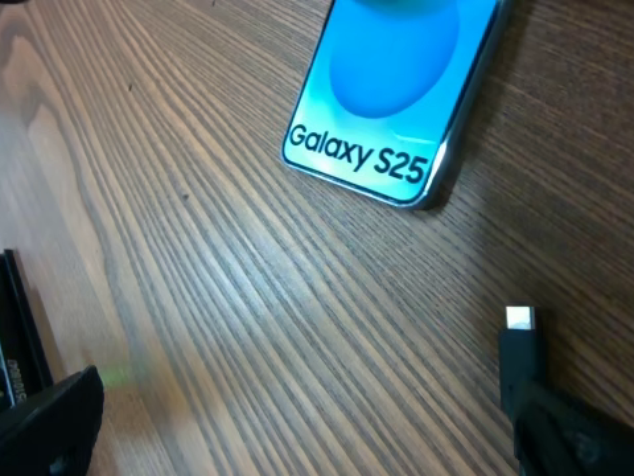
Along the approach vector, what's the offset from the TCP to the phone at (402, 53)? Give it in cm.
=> 8.7 centimetres.
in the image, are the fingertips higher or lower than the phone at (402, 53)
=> Lower.
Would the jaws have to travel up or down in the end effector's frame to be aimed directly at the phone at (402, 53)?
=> Up.
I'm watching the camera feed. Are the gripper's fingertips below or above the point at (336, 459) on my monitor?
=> Above.
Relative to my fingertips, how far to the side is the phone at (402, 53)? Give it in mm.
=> Right: 31 millimetres.
